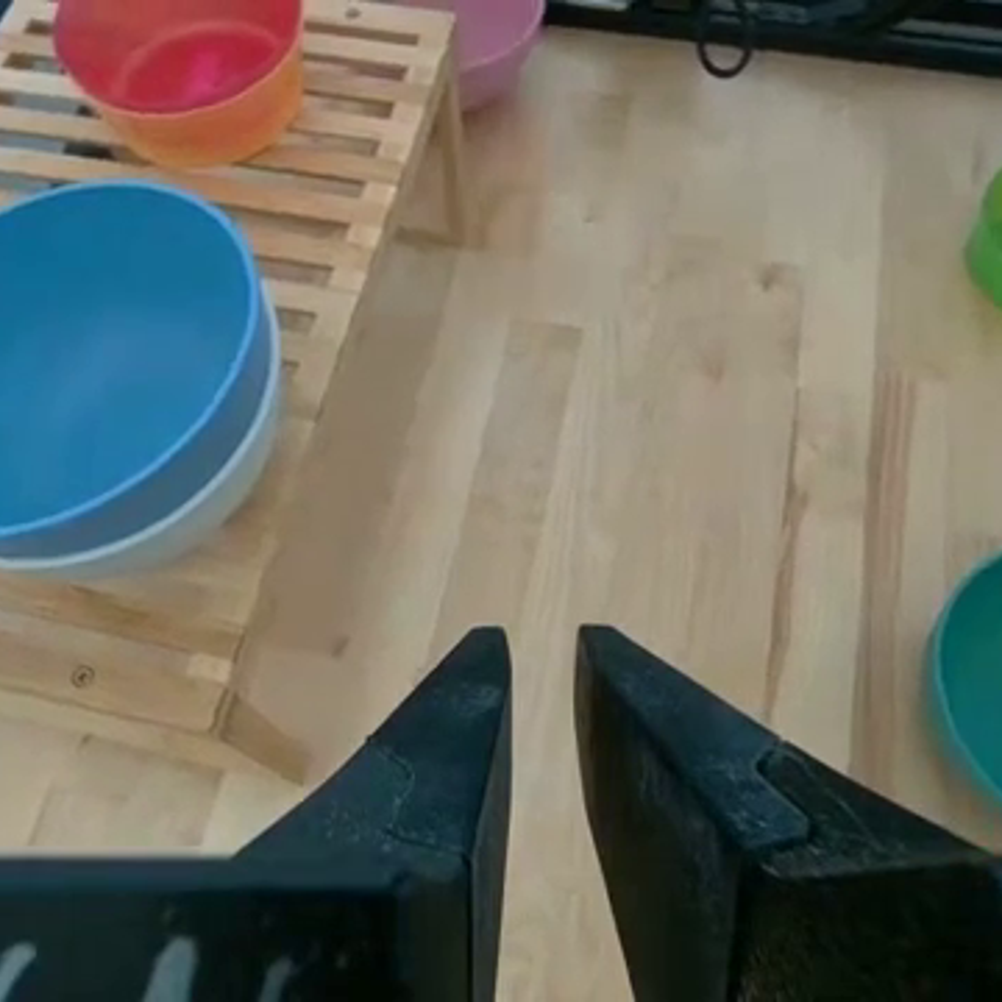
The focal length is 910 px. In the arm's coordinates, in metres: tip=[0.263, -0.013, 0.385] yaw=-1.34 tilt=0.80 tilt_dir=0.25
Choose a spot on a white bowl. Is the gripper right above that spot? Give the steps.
White bowl: at (190, 524)
Spot straight below the gripper: (502, 877)
Error right in the picture ~ -0.108 m
Error up in the picture ~ 0.097 m
Picture right, in the arm's axes = (cos(yaw), sin(yaw)) = (cos(-1.34), sin(-1.34)) = (0.229, -0.973)
Picture up, in the arm's axes = (-sin(yaw), cos(yaw)) = (0.973, 0.229)
Move = error right * picture right + error up * picture up = -0.108 * (0.229, -0.973) + 0.097 * (0.973, 0.229) = (0.070, 0.127) m
Goal = tip + move = (0.263, -0.013) + (0.070, 0.127) = (0.333, 0.114) m
Length of the move = sqrt(0.070**2 + 0.127**2) = 0.145 m
Lined up (within 0.02 m)? 0.145 >= 0.02, so no
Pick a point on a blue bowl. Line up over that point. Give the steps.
Blue bowl: at (54, 379)
Spot straight below the gripper: (502, 877)
Error right in the picture ~ -0.180 m
Error up in the picture ~ 0.172 m
Picture right, in the arm's axes = (cos(yaw), sin(yaw)) = (cos(-1.34), sin(-1.34)) = (0.229, -0.973)
Picture up, in the arm's axes = (-sin(yaw), cos(yaw)) = (0.973, 0.229)
Move = error right * picture right + error up * picture up = -0.180 * (0.229, -0.973) + 0.172 * (0.973, 0.229) = (0.126, 0.215) m
Goal = tip + move = (0.263, -0.013) + (0.126, 0.215) = (0.389, 0.202) m
Length of the move = sqrt(0.126**2 + 0.215**2) = 0.249 m
Lined up before the move (within 0.02 m)? 0.249 >= 0.02, so no
